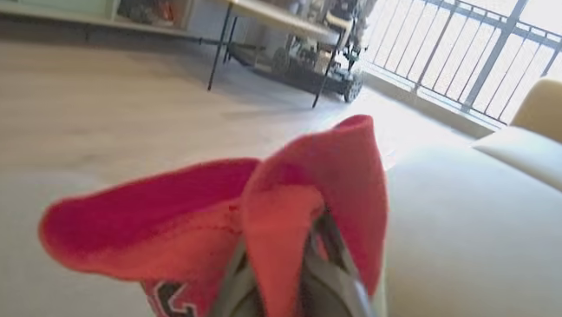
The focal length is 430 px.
**Does the camera see point column 173, row 134 from a shorter distance than point column 493, row 112?**
yes

**What depth would a depth sensor at the camera report for point column 328, row 75? Roughly is fine. Answer in a sentence.**
That's 263 centimeters.

**What's the distance from my viewpoint to point column 126, row 243? Roughly is fine. Answer in a sentence.**
The camera is 10 centimeters from point column 126, row 243.

**Who is nearer to the camera, point column 436, row 40 or point column 100, row 144? Tell me briefly.**
Going with point column 100, row 144.

**What's the 3D distance point column 436, row 40 to point column 100, row 144? Roughly is fine. Tell me briefly.**
Looks like 269 centimeters.

**I'd like to know the distance between point column 493, row 112 and point column 137, row 139. Roughly is fine. Tell me briefly.**
259 centimeters

**distance camera point column 137, row 139
Roughly is fine. Tell me briefly.**
Close to 142 centimeters.

**Say how far point column 173, row 134 is from point column 126, row 243. Roughly is fine. Tell me briefly.**
Somewhere around 148 centimeters.

